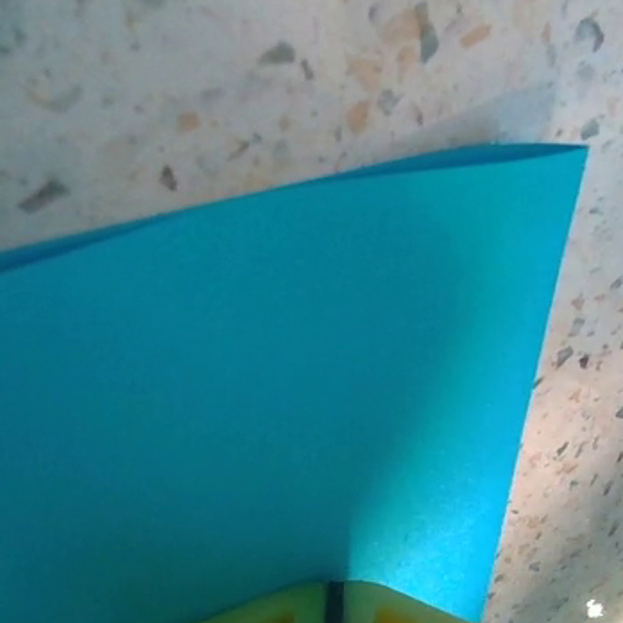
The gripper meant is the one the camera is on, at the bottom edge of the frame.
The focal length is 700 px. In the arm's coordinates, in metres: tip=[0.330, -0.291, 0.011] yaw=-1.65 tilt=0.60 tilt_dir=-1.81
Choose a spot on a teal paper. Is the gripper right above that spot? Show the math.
Teal paper: pixel (38, 457)
Going straight down, the gripper lands at: (331, 618)
Gap right in the picture ≈ -0.028 m
Gap up in the picture ≈ 0.043 m
Picture right, in the arm's axes = (cos(yaw), sin(yaw)) = (cos(-1.65), sin(-1.65)) = (-0.079, -0.997)
Picture up, in the arm's axes = (-sin(yaw), cos(yaw)) = (0.997, -0.079)
Move = gap right · picture right + gap up · picture up = -0.028 · (-0.079, -0.997) + 0.043 · (0.997, -0.079) = (0.045, 0.025) m
Target = tip + move = (0.330, -0.291) + (0.045, 0.025) = (0.375, -0.266) m
Length of the move = √(0.045² + 0.025²) = 0.051 m
Lined up (within 0.02 m)? 0.051 ≥ 0.02, so no
